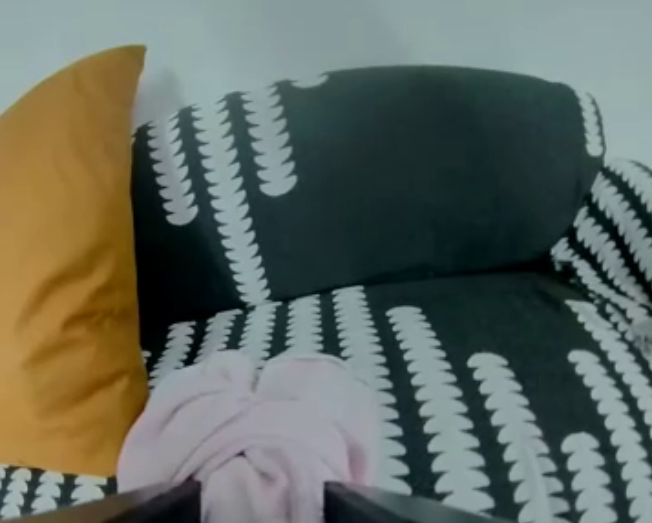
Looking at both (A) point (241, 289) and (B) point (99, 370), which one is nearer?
(B) point (99, 370)

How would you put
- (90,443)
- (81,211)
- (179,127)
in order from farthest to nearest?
1. (179,127)
2. (81,211)
3. (90,443)

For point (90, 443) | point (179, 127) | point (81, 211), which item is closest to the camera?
point (90, 443)

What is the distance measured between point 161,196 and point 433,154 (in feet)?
1.246

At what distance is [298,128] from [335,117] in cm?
4.9

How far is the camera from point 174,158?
0.354 m

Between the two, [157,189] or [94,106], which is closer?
[94,106]

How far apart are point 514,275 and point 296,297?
13.75 inches

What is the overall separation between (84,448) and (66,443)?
1.9cm

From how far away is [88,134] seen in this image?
0.790ft

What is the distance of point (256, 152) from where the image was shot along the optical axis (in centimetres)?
36.8

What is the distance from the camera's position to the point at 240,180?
0.373 m

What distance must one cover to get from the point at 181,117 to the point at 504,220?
0.486 m

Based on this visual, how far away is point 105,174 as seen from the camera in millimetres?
247

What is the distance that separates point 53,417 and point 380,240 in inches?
17.60

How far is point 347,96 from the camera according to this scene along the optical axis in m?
0.369

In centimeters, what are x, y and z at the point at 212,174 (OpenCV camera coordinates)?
(-14.8, -12.5, 36.6)

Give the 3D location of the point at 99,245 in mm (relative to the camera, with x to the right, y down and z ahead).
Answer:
(-218, -29, 222)

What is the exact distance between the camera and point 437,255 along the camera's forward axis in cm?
42.7

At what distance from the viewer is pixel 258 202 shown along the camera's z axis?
382mm

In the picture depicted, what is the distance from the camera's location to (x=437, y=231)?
16.45 inches

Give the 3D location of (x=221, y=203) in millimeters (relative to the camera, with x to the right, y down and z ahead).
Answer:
(-140, -85, 376)

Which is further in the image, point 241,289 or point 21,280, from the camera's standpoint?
point 241,289
